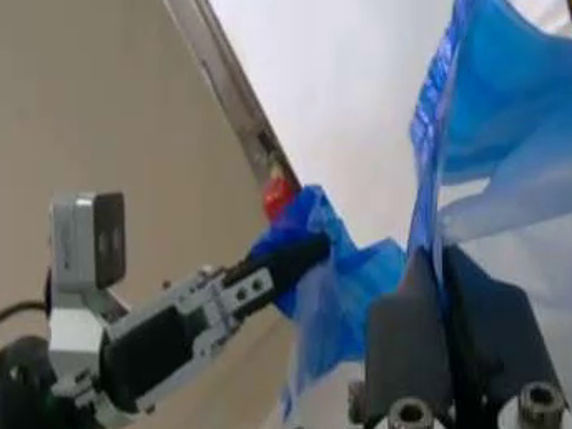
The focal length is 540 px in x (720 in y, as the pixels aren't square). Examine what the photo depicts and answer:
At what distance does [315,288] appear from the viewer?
1.025ft

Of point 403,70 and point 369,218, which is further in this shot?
point 369,218

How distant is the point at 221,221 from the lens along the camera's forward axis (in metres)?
2.382

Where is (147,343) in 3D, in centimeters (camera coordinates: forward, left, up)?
(29.7, 7.1, -5.2)

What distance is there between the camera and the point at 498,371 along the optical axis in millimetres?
90

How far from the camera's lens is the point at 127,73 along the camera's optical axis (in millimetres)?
2307

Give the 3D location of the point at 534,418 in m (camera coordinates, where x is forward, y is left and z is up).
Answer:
(0.078, -0.039, -0.024)

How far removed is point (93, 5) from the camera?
2252 mm

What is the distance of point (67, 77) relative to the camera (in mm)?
2201

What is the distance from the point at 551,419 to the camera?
0.078 m

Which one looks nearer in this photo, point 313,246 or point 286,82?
point 313,246

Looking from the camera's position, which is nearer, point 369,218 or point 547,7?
point 547,7

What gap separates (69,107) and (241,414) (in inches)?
44.62

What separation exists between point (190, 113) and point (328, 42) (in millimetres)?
1660

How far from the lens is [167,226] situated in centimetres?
229.4

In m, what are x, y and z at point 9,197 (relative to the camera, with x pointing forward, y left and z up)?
(2.126, 0.973, 0.040)

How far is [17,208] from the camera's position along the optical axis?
212.9cm

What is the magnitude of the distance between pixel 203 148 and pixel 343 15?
169.7 cm

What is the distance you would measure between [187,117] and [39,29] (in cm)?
56.5

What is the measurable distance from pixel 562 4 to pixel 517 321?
1.331 ft

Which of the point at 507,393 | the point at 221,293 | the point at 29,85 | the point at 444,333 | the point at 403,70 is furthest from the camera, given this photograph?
the point at 29,85

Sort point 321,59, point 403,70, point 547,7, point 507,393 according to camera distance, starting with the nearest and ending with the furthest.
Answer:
point 507,393 < point 547,7 < point 403,70 < point 321,59
